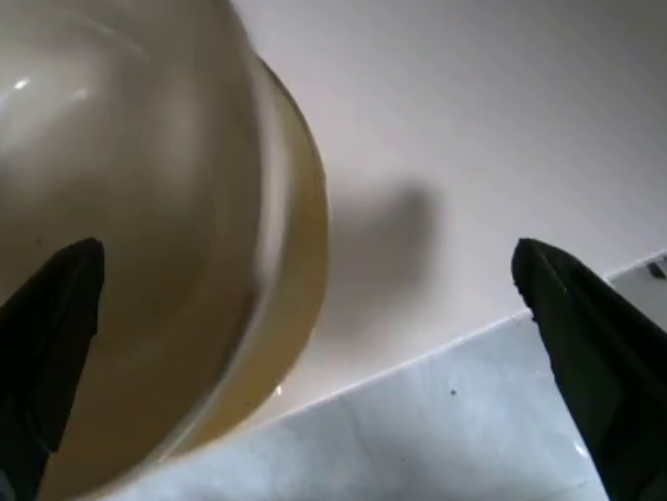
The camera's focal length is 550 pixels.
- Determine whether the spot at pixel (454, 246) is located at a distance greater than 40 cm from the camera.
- no
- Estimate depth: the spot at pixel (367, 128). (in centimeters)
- ~20.1 cm
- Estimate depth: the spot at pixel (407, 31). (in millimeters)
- ~203 mm
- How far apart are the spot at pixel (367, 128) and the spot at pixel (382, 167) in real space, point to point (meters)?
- ~0.015 m
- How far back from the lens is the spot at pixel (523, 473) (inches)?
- ~22.1 in
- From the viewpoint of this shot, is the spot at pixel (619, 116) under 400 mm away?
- yes
